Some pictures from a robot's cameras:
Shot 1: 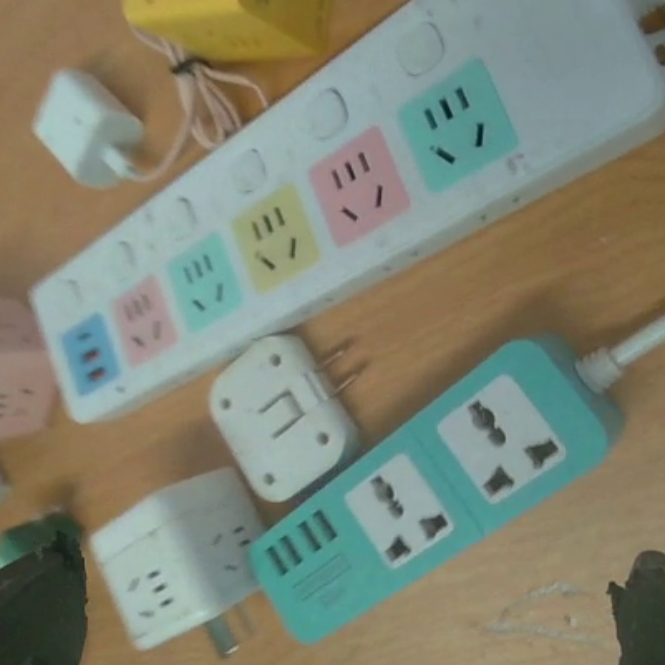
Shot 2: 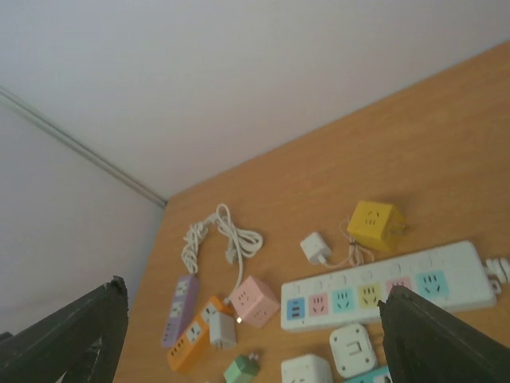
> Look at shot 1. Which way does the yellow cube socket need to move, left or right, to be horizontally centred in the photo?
right
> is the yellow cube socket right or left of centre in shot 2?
right
